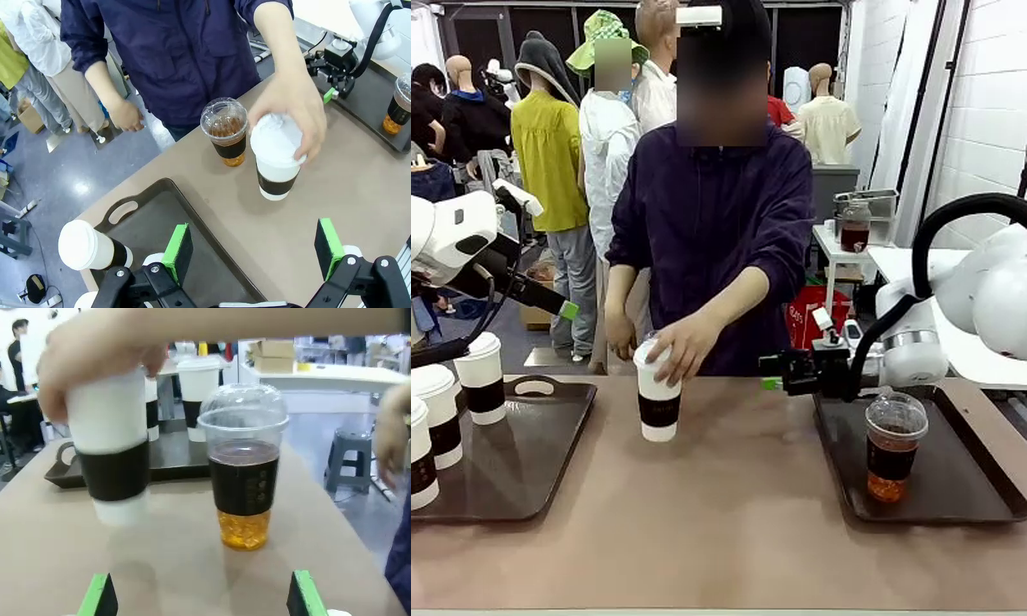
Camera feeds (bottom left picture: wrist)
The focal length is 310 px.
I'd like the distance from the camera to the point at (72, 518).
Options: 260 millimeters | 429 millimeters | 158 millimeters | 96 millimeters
429 millimeters

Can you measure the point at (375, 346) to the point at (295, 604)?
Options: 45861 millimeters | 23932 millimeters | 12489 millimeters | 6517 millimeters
6517 millimeters

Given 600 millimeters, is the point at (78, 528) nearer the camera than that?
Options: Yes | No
Yes

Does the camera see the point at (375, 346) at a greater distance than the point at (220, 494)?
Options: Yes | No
Yes

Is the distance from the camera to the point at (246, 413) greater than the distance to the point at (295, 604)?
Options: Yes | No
Yes

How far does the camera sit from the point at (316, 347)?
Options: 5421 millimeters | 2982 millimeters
5421 millimeters

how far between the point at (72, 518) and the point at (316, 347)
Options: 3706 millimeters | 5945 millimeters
5945 millimeters

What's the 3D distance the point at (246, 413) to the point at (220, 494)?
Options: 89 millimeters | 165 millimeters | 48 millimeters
89 millimeters

